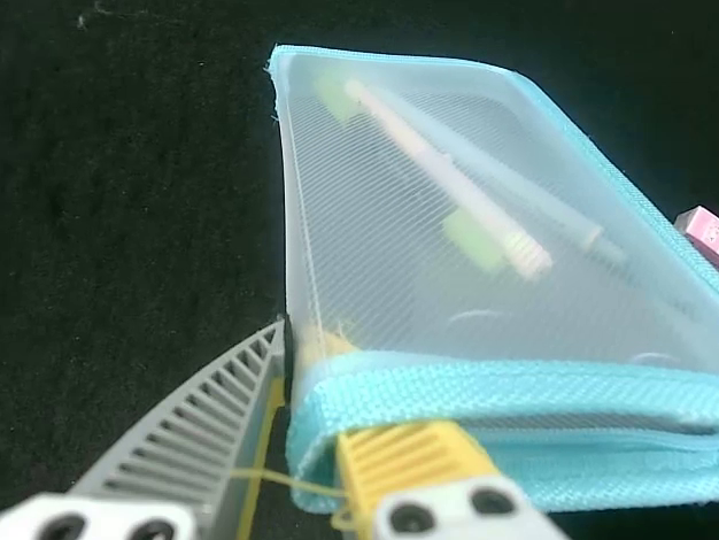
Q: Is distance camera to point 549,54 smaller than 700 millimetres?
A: Yes.
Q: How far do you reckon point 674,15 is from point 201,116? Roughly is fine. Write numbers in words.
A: Two hundred sixty-two millimetres.
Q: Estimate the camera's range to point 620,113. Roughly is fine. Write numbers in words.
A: Two hundred seventy-four millimetres.
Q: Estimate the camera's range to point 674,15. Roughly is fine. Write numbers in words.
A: Two hundred eighty-nine millimetres.
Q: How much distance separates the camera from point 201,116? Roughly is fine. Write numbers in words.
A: Two hundred sixty-one millimetres.
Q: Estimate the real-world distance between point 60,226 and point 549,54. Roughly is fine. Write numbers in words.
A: Two hundred sixty-two millimetres.
